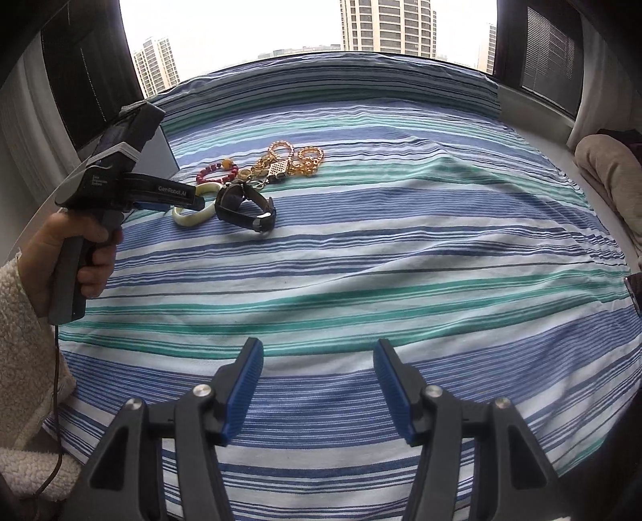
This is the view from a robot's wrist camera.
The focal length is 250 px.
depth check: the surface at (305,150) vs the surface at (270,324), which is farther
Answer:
surface at (305,150)
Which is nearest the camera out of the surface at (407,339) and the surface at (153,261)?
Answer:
surface at (407,339)
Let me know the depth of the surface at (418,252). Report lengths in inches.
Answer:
8.4
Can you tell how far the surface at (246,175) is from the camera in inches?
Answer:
12.3
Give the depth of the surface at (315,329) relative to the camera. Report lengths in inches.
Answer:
7.1
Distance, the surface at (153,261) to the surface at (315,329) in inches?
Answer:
8.2
